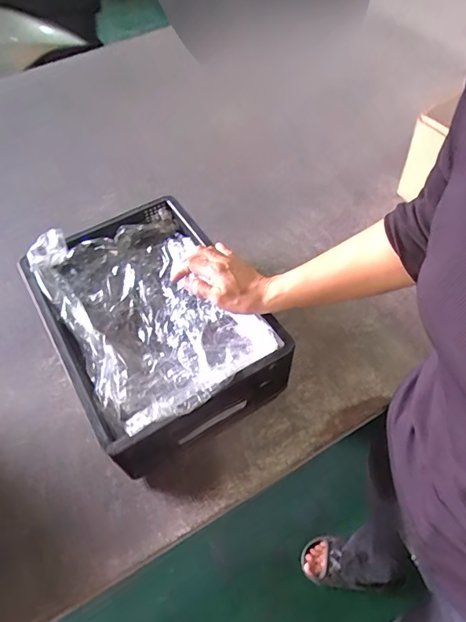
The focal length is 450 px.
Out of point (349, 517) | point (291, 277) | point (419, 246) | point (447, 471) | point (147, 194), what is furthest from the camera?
point (349, 517)

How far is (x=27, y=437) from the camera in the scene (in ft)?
2.004

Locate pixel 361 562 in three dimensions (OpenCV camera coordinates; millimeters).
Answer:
(297, 582, 1050)

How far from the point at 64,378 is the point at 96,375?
15.1cm

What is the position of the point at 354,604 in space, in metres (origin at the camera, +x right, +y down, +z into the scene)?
(0.302, 0.727, 1.124)

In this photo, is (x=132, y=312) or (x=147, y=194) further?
(x=147, y=194)

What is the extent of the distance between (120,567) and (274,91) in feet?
5.387

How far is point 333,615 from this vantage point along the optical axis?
3.658 ft

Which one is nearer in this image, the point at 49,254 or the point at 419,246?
the point at 419,246

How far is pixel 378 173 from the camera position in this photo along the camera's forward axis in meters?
0.887

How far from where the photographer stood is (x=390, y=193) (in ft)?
2.848

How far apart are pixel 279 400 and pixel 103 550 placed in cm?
28.3

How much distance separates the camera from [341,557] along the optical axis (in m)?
1.093

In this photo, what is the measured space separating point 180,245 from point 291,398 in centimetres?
28.0

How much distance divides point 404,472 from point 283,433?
191 millimetres

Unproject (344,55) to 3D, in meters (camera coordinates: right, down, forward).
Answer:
(0.440, -1.013, 1.798)

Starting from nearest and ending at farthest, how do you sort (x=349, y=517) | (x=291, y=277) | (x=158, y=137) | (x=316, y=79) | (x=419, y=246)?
(x=419, y=246)
(x=291, y=277)
(x=349, y=517)
(x=158, y=137)
(x=316, y=79)

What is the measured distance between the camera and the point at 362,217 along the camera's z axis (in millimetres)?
842

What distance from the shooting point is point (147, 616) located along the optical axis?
1.107 m

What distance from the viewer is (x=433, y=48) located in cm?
105.7

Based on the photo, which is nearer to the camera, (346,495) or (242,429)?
(242,429)

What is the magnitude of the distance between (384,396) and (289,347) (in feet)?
0.573

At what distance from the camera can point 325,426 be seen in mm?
601
